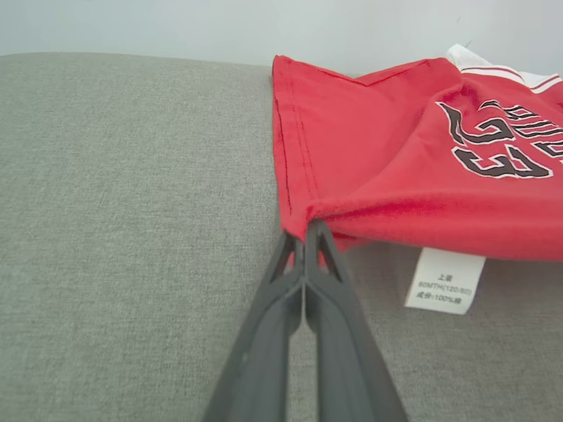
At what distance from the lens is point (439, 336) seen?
16.9cm

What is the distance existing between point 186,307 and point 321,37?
1.505 feet

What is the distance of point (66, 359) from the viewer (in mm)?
152

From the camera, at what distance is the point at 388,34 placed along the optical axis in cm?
49.9

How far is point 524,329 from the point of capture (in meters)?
0.174

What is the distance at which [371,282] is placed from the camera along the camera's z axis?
18.5 centimetres

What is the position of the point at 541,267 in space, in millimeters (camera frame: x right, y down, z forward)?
(154, 34, 198)

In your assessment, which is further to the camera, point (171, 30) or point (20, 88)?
point (171, 30)

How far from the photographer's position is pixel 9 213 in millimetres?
197

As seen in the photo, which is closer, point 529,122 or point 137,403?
point 137,403

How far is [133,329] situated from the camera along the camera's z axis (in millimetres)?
161

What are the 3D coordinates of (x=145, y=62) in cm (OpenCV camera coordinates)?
(-13.5, -14.7, 34.2)

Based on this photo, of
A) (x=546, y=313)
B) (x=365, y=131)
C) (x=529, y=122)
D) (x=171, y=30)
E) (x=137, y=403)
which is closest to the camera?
(x=137, y=403)

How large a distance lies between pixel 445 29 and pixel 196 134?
1.479 ft

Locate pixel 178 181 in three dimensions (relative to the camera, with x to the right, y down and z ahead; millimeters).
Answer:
(-65, -19, 220)

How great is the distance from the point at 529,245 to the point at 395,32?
1.471 ft

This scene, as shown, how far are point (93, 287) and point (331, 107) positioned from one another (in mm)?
216

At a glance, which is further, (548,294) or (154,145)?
(154,145)

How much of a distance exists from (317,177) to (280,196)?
27 mm

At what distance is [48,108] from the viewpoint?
10.54 inches

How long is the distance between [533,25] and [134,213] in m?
0.628

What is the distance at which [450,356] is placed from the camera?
0.164 metres

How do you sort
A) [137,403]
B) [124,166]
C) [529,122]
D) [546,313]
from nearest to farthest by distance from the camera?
[137,403], [546,313], [124,166], [529,122]
